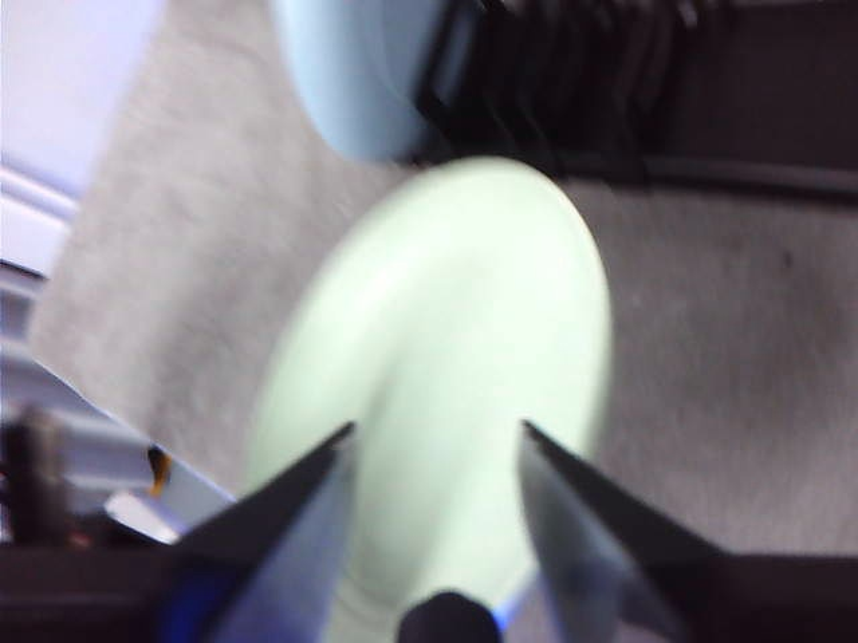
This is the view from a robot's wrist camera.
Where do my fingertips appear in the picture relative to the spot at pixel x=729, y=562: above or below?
In the picture, the fingertips are above the spot at pixel x=729, y=562.

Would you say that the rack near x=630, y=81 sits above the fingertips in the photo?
Yes.

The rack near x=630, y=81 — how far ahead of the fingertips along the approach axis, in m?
That'd be 0.202 metres.

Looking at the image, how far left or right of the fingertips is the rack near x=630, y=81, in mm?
Probably 94 millimetres to the right.

